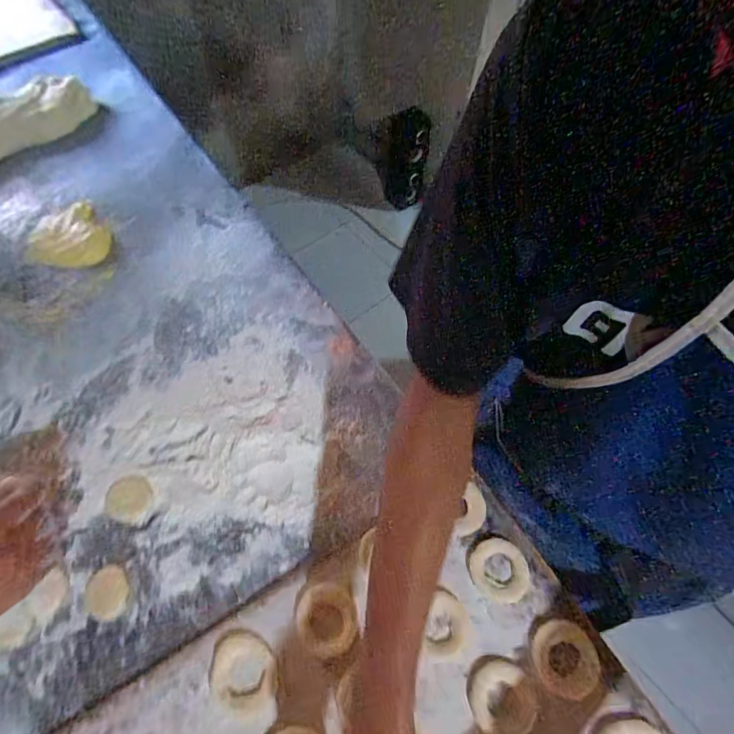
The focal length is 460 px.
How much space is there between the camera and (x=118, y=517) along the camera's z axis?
505mm

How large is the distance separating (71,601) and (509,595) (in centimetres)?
45.0

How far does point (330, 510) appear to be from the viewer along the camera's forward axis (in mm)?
512

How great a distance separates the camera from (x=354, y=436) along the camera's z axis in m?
0.548

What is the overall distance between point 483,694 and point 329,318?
1.487 feet

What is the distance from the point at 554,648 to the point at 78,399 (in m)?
0.606

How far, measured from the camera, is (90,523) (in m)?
0.500

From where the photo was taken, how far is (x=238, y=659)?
0.440 metres

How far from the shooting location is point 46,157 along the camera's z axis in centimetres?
79.7

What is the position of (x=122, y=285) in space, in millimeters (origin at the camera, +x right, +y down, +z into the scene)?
(-347, -115, 649)

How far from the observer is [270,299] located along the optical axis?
2.098ft

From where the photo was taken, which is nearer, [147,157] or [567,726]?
[567,726]

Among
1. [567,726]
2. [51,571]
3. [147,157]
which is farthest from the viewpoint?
[147,157]

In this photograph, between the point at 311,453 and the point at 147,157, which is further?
the point at 147,157

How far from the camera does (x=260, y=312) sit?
2.076 feet

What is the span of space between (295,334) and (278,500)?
0.220m

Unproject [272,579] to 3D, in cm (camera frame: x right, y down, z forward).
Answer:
(-9.9, 22.3, 47.9)

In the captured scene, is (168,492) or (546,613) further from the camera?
(168,492)

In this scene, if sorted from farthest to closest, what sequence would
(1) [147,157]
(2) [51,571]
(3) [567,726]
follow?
(1) [147,157]
(2) [51,571]
(3) [567,726]

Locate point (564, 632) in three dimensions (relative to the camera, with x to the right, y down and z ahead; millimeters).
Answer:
(198, 267, 459)

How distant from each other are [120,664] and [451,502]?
0.365 meters

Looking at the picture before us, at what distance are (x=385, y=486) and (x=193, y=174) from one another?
60.0 cm

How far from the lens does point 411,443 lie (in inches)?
21.32
